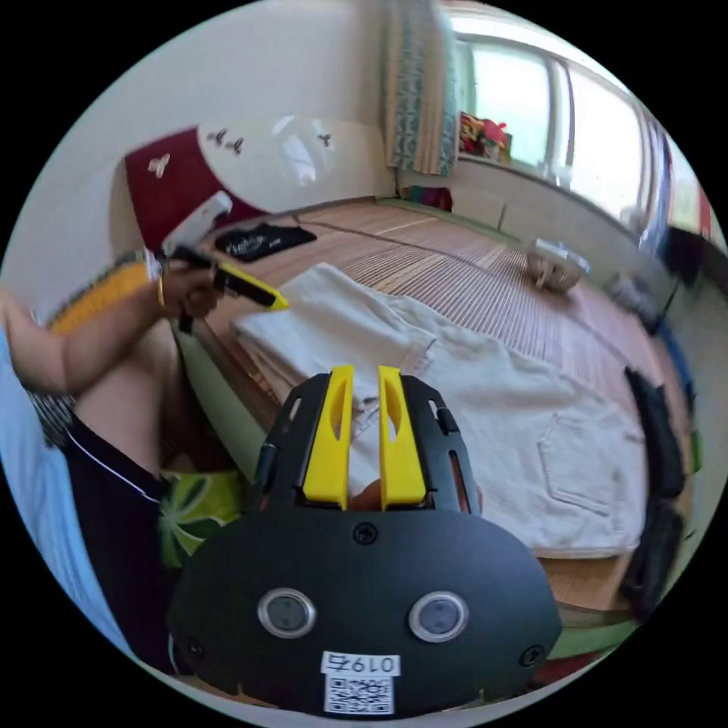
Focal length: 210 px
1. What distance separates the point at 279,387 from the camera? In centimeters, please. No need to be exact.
38 centimeters
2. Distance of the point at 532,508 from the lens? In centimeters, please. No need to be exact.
24 centimeters
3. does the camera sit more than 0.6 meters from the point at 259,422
no
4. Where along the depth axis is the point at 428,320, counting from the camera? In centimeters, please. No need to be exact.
49 centimeters
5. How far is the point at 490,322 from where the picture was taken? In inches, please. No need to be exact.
22 inches
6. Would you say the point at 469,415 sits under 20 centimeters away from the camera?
no
